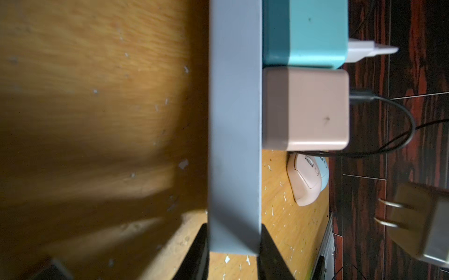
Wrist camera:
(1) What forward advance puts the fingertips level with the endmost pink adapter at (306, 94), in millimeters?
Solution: Around 23 millimeters to go.
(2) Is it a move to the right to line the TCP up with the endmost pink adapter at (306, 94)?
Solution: Yes.
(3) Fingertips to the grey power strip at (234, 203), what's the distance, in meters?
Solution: The fingertips are 0.027 meters from the grey power strip at (234, 203).
